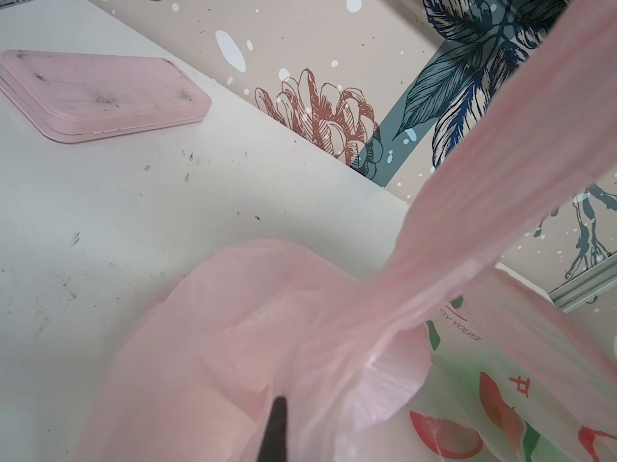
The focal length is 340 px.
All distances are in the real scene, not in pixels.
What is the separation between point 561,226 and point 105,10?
3.140ft

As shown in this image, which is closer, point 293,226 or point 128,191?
point 128,191

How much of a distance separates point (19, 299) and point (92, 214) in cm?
8.0

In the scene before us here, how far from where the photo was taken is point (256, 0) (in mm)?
488

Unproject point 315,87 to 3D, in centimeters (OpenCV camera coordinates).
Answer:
(1.0, -22.8, 56.9)

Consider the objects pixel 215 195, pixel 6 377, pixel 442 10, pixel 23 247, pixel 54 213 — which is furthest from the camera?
pixel 442 10

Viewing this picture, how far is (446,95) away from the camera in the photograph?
594 millimetres

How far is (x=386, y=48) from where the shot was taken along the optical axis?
54.1cm

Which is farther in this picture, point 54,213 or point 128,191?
point 128,191

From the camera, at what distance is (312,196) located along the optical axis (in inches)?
18.88

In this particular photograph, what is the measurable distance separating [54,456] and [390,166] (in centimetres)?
62.0

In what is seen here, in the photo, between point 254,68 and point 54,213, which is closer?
point 54,213

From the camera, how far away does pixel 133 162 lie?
31.5 cm

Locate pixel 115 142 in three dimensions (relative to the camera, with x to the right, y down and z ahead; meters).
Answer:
(-0.189, -0.081, 0.316)

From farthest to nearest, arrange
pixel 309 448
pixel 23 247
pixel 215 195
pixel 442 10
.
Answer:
pixel 442 10
pixel 215 195
pixel 23 247
pixel 309 448

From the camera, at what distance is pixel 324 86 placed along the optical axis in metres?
0.569

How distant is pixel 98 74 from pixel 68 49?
0.309ft

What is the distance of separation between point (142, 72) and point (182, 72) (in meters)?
0.066

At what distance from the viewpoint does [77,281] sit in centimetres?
21.8

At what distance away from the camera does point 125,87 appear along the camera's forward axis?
0.330 meters

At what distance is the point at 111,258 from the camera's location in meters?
0.242

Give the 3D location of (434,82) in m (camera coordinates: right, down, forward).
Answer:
(0.212, -0.236, 0.579)

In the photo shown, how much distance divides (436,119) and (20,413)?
0.649 meters
